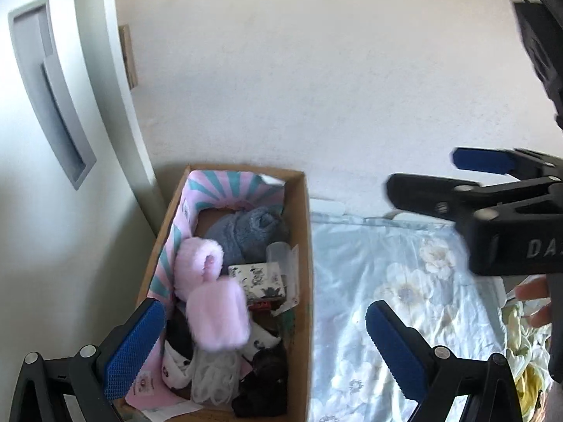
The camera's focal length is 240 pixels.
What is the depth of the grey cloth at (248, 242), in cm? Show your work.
True span ~ 7.1 cm
Endpoints: (242, 211), (253, 263)
Apparent span = sqrt((253 - 242)**2 + (263 - 211)**2) = 53 px
Depth = focal length * true span / apparent span = 240 * 7.1 / 53 = 32.2 cm
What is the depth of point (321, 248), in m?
0.38
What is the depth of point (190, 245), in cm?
28.1
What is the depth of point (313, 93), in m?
0.24
